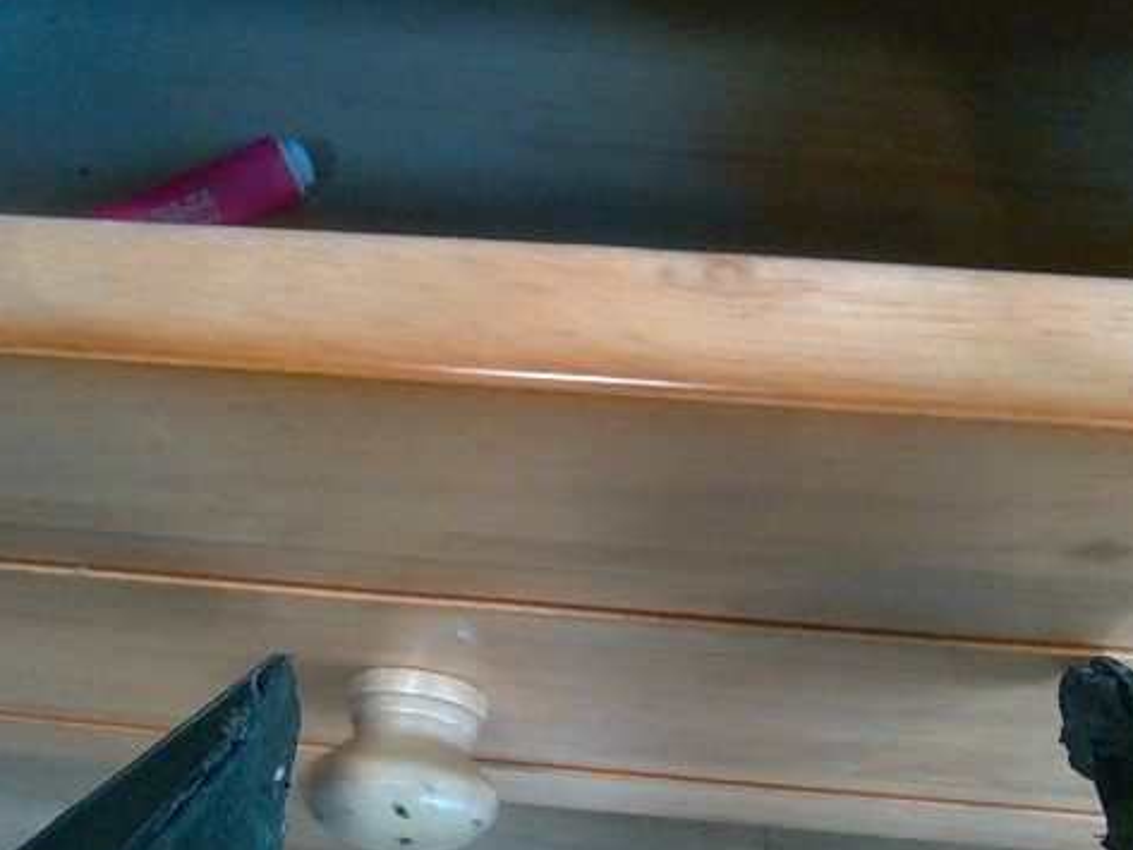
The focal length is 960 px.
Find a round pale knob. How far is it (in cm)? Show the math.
Location: (403, 760)
Endpoints: (314, 760), (473, 760)
Apparent span = 473 - 314 = 159 px
Physical span ≈ 1.8 cm
Distance = focal length × physical span / apparent span = 960 × 1.8 / 159 = 10.9 cm
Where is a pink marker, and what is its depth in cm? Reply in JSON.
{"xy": [204, 183], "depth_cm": 22.4}
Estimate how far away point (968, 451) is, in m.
0.068
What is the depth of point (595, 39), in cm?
25.5
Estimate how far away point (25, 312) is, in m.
0.066
